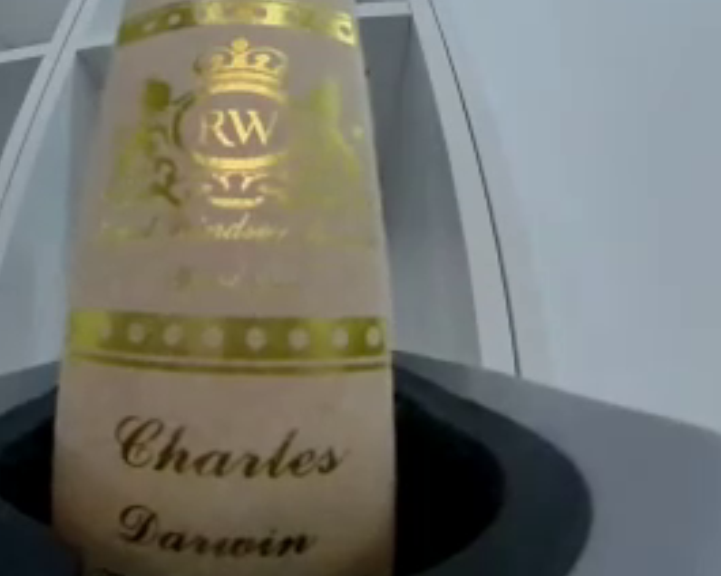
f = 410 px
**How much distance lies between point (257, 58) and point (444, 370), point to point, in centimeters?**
I'd say 7.6 centimeters.

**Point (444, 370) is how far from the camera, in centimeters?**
The depth is 9.6 centimeters.

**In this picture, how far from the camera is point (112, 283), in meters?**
Roughly 0.061 meters from the viewpoint.

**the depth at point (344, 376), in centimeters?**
About 7.2 centimeters from the camera.

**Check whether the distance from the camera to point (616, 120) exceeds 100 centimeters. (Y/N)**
N

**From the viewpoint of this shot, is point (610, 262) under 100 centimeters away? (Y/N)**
Y

